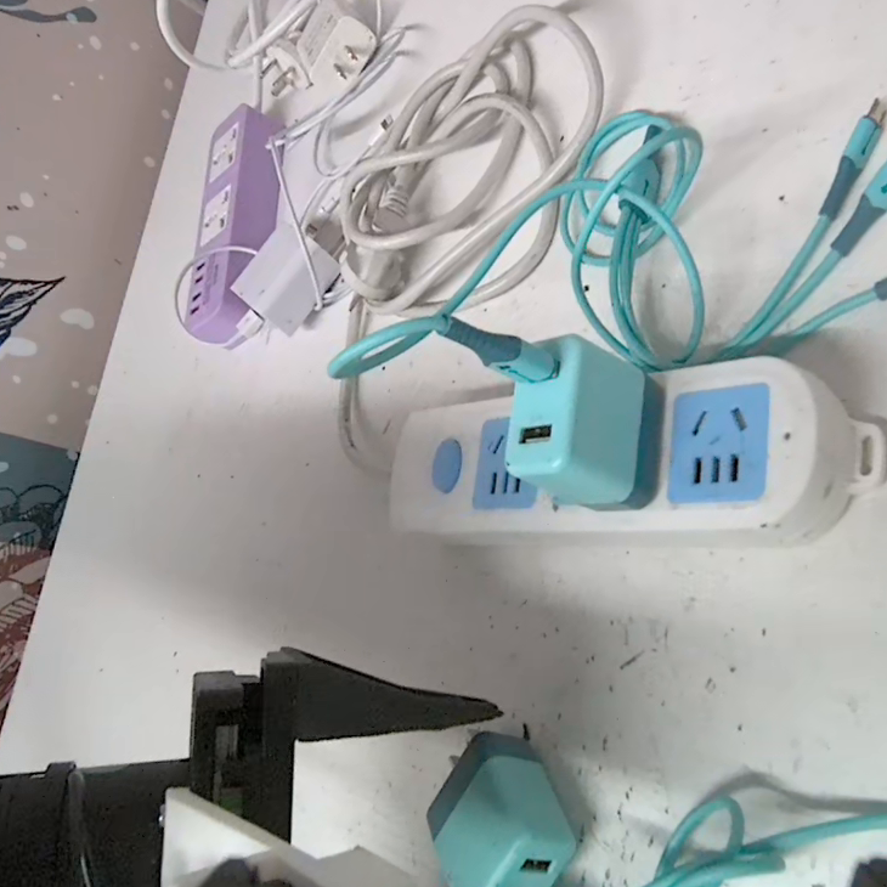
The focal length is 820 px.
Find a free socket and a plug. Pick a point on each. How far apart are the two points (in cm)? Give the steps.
Free socket: at (719, 447), depth ~ 24.9 cm
Plug: at (503, 840), depth ~ 26.3 cm
Gap across the image ~ 13.6 cm
Depth gap = 26.3 - 24.9 = 1.4 cm
Total distance = sqrt(gap across the image**2 + depth gap**2) = sqrt(13.6**2 + 1.4**2) = 13.7 cm
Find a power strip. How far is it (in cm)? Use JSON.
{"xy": [801, 512], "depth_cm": 23.2}
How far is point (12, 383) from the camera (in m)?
0.725
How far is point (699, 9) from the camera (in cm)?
34.4
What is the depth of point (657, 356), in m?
0.312
